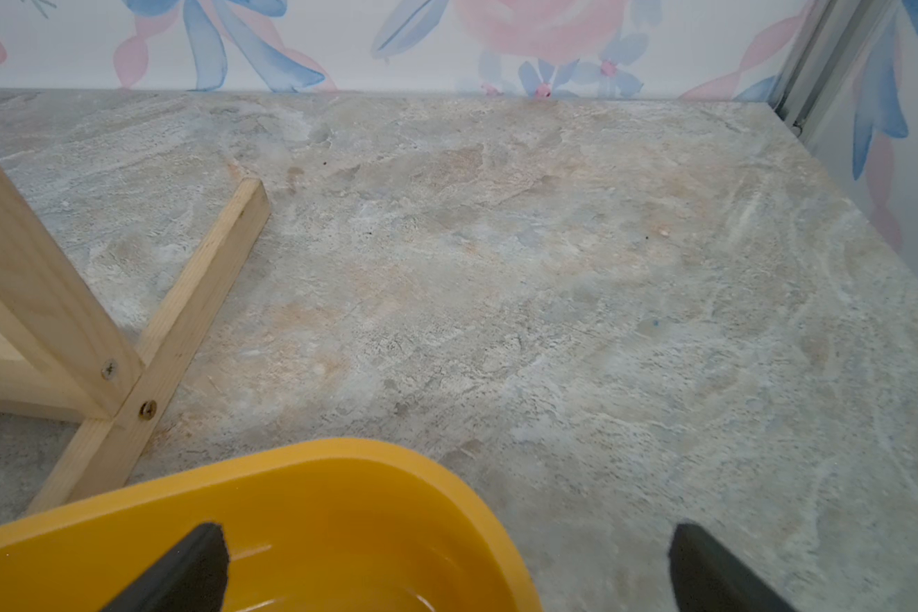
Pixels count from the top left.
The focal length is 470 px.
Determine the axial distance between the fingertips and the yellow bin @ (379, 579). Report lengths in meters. 0.035
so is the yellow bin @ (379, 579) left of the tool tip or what Yes
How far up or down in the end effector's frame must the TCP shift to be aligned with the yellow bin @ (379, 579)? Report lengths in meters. down by 0.064
